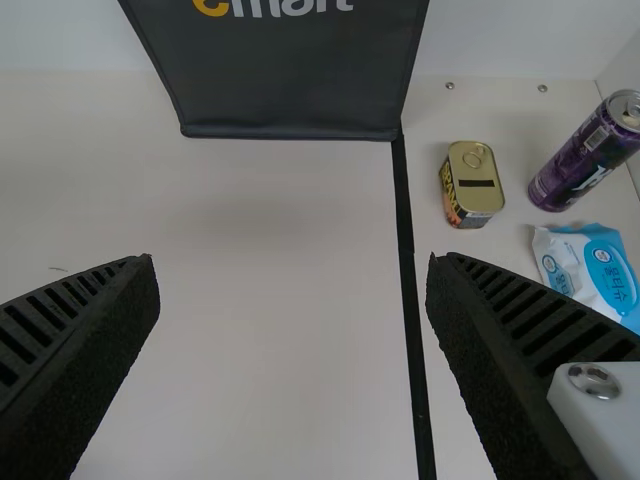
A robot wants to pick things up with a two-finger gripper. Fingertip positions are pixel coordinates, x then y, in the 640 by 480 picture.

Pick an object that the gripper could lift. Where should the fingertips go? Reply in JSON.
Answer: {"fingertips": [[437, 214], [506, 209]]}

